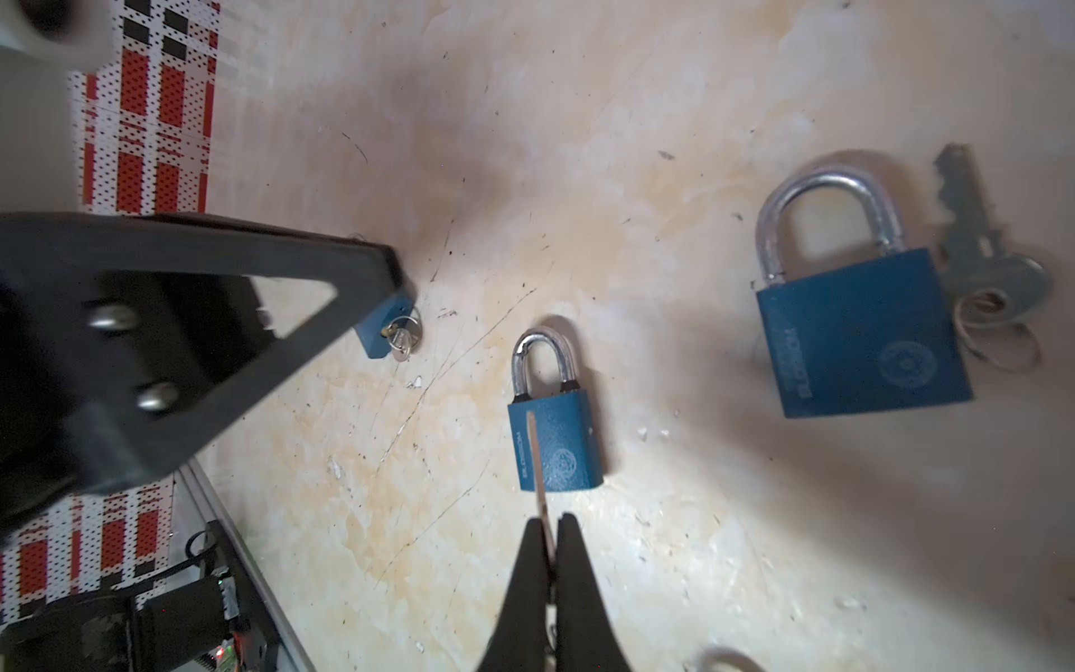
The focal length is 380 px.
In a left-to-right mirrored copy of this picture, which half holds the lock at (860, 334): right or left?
left

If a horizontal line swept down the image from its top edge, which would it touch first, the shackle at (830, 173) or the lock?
the shackle

